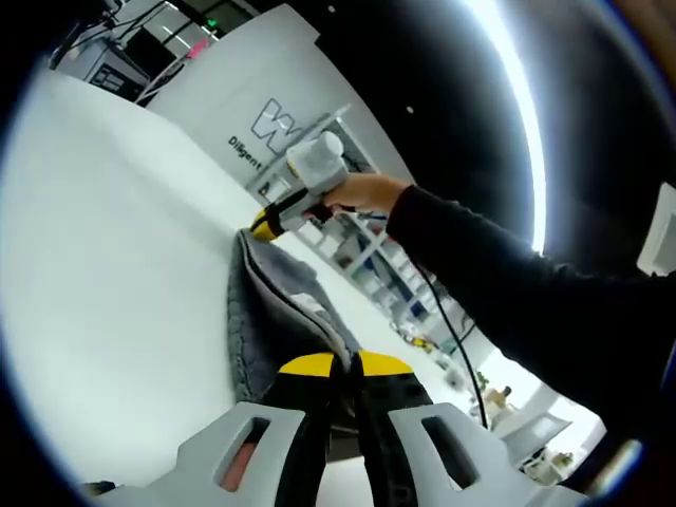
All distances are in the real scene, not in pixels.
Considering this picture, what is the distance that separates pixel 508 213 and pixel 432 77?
84.01 inches

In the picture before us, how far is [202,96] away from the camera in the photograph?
67.37 inches

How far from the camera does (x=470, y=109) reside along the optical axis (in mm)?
1795

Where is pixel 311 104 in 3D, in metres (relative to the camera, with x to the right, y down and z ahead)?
(-0.389, -1.862, 2.340)

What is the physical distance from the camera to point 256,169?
2.398 metres

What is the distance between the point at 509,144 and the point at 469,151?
0.609m

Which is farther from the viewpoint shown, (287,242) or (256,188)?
(256,188)

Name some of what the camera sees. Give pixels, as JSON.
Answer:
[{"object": "white worktop", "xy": [117, 274]}, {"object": "grey towel", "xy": [277, 317]}]

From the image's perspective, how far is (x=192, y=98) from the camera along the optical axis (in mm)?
1665

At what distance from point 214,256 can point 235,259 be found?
0.036m

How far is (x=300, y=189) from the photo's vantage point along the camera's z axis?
0.332 meters

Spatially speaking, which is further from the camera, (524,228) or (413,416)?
(524,228)

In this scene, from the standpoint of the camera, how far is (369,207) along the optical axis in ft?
1.062

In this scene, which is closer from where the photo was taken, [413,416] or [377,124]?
[413,416]

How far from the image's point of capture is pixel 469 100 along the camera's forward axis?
171.0 centimetres

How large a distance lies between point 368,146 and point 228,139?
187.3cm

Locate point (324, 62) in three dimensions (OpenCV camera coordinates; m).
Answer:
(-0.227, -2.487, 2.143)

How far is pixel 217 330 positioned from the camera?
0.130 m
